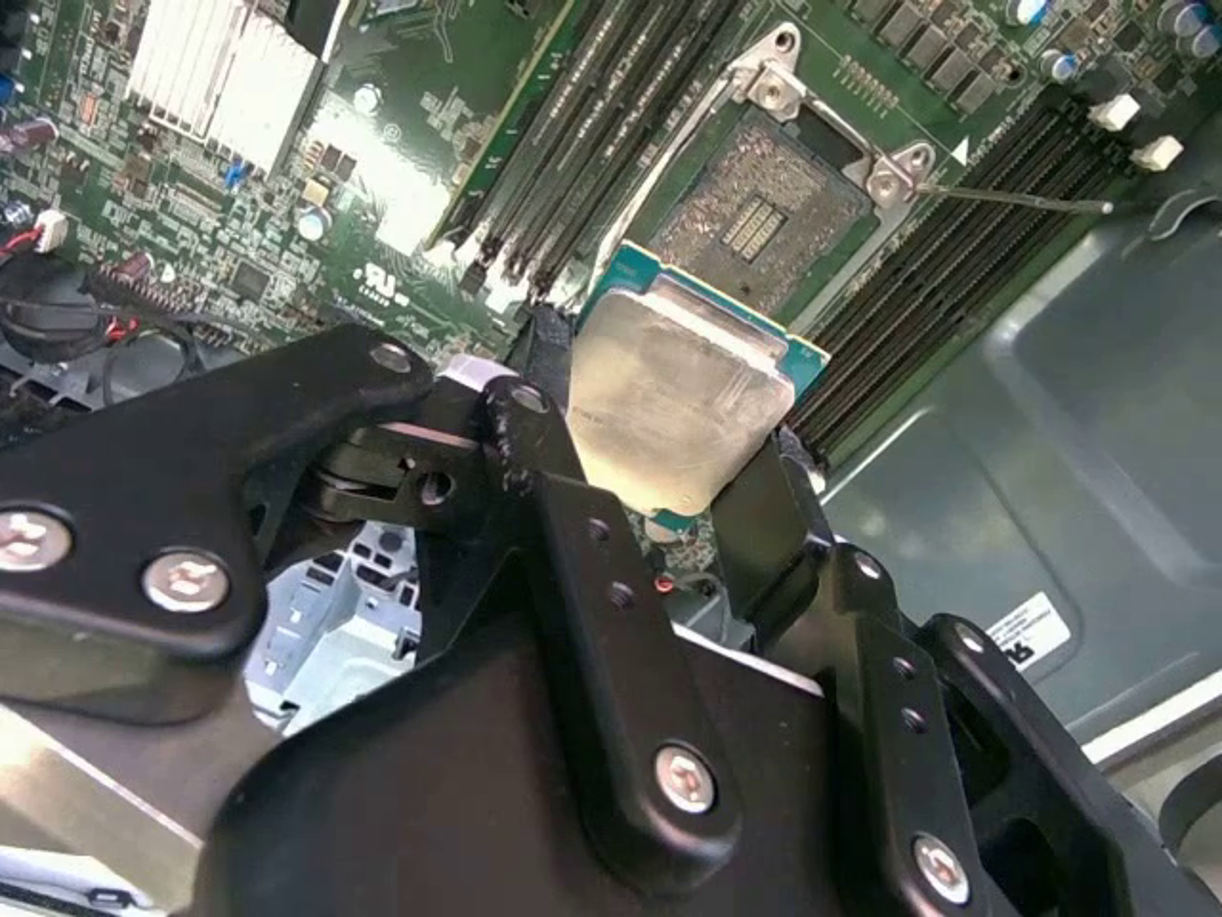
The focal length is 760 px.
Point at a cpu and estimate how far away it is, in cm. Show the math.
Position in the image: (678, 392)
Edge pixels: (573, 338), (759, 448)
Apparent span = √((759 - 573)² + (448 - 338)²) = 216 px
Actual span ≈ 4.2 cm
Depth = focal length · actual span / apparent span = 760 · 4.2 / 216 = 14.8 cm
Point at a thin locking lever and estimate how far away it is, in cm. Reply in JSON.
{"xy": [1012, 197], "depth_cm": 23.5}
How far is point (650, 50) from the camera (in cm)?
21.7
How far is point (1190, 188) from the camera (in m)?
0.220
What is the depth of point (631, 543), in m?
0.087
